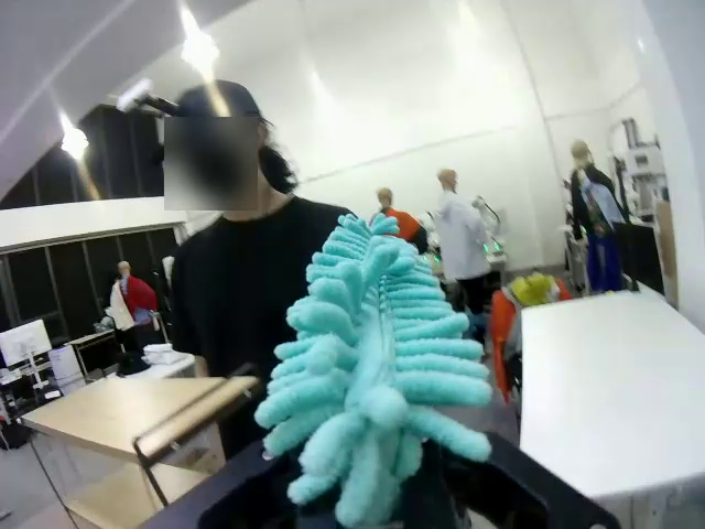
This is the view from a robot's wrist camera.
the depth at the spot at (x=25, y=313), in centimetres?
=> 512.9 centimetres
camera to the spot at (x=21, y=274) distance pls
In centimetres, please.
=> 507.2 centimetres
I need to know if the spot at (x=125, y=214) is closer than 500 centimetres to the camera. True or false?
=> False
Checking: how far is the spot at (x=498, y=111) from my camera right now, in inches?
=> 214.1 inches
